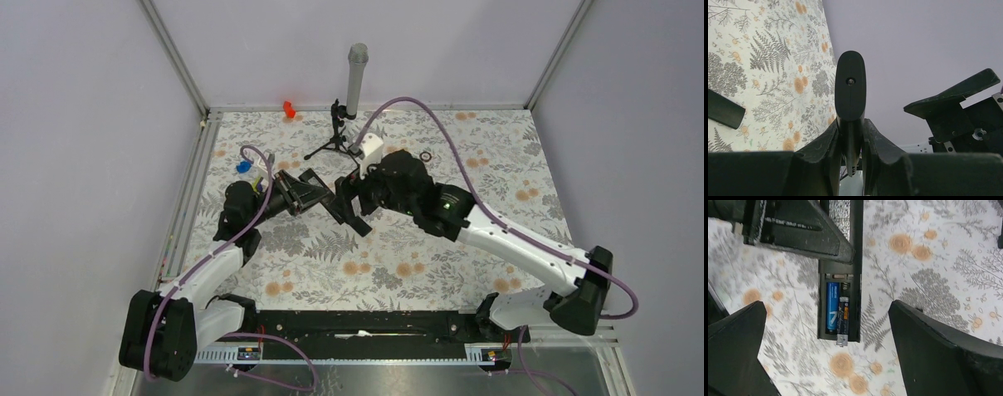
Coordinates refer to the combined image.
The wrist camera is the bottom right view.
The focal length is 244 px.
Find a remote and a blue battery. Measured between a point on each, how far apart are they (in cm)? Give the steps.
Remote: pixel (840, 212), depth ≈ 21.1 cm
Blue battery: pixel (833, 306), depth ≈ 21.5 cm
Offset across the image ≈ 8.3 cm
Depth offset = 21.5 - 21.1 = 0.4 cm
Straight-line distance = √(offset across the image² + depth offset²) = √(8.3² + 0.4²) = 8.3 cm
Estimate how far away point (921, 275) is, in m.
0.416
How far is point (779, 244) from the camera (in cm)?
21.1
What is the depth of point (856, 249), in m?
0.209
